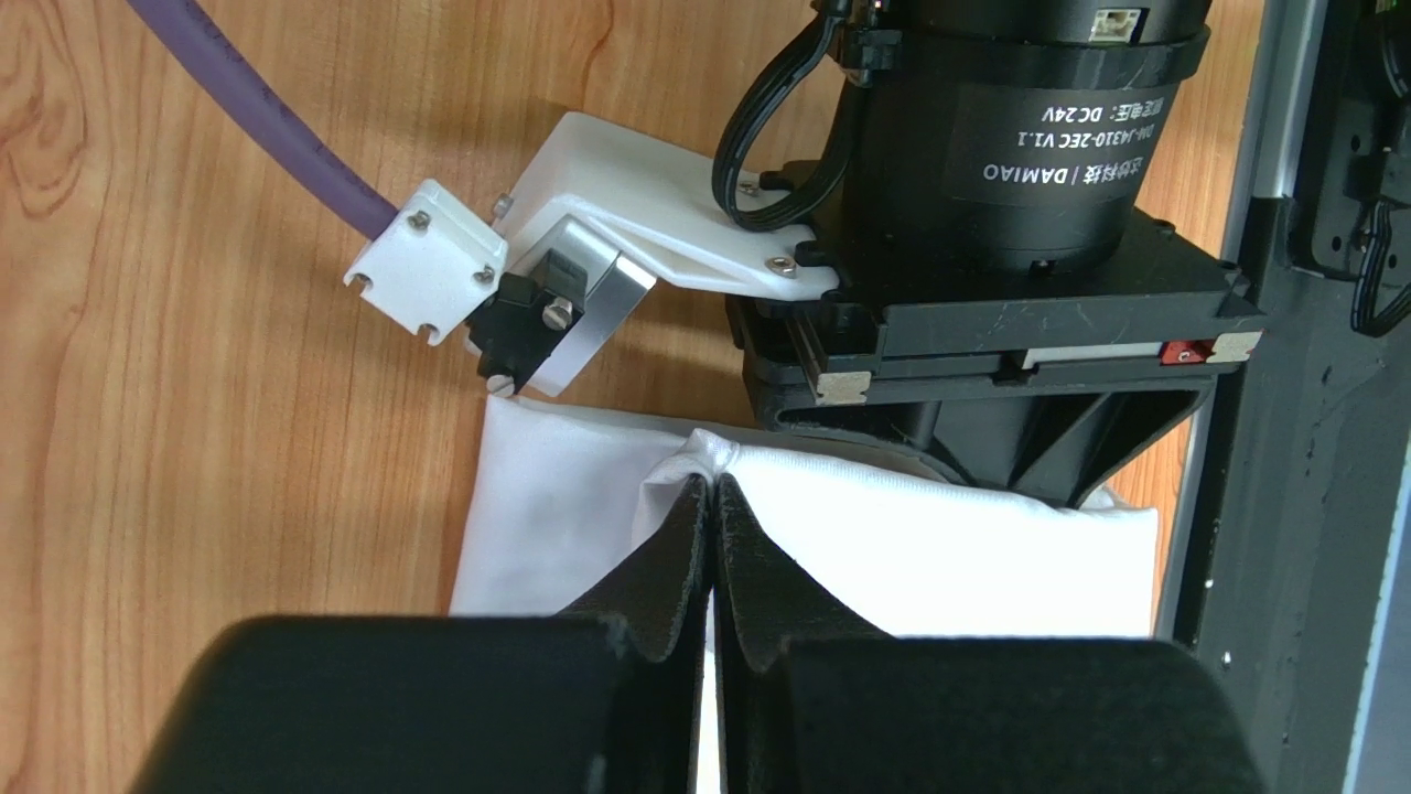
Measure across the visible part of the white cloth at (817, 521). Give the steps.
Actual size ≈ 19.5 cm
Edge pixels: (471, 505), (1157, 538)
Apparent size = √((1157 − 471)² + (538 − 505)²) = 687 px
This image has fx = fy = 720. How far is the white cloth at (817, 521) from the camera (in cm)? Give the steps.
Distance = focal length × actual size ÷ apparent size = 720 × 19.5 ÷ 687 = 20.4 cm
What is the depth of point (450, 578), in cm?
18.2
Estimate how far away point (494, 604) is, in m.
0.18
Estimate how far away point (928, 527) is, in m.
0.19
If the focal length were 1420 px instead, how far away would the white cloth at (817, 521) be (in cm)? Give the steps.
Distance = focal length × actual size ÷ apparent size = 1420 × 19.5 ÷ 687 = 40.3 cm
